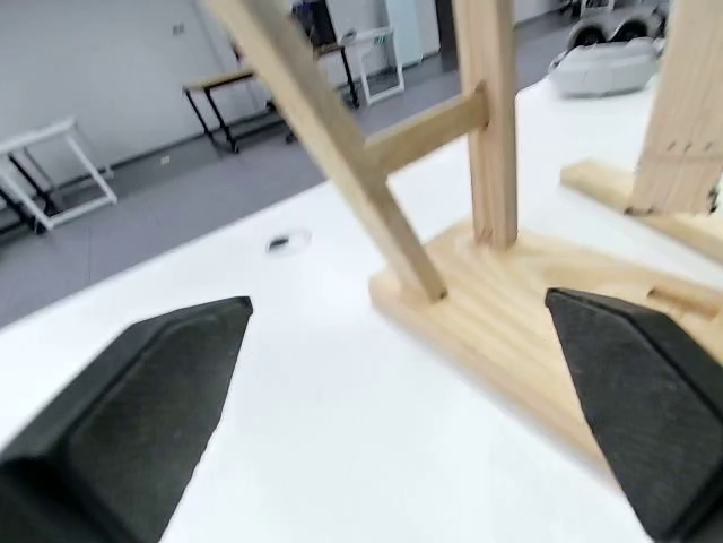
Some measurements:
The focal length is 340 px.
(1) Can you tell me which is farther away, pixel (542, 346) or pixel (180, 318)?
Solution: pixel (542, 346)
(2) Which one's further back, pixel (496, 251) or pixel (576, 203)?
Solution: pixel (576, 203)
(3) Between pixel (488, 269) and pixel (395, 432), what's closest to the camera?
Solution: pixel (395, 432)
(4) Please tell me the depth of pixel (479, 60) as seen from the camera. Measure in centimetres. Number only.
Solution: 23.8
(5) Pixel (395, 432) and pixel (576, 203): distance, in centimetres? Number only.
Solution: 32.7
